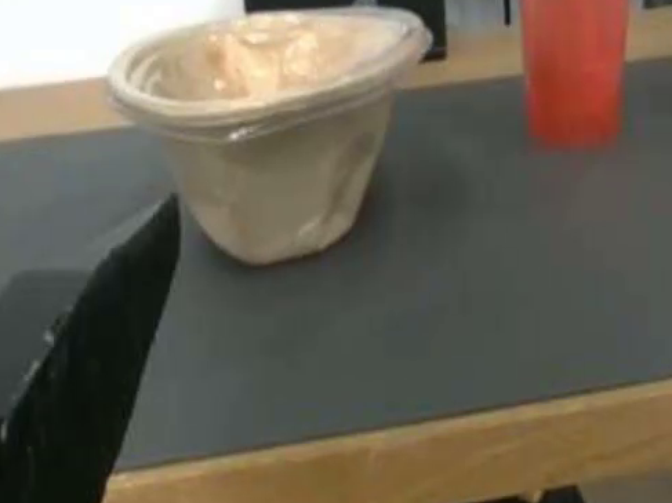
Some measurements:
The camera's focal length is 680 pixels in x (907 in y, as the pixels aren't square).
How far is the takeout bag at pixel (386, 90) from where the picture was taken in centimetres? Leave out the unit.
can't see any takeout bag
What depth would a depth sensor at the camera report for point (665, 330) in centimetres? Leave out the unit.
23.2
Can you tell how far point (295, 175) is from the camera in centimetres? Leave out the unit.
27.3
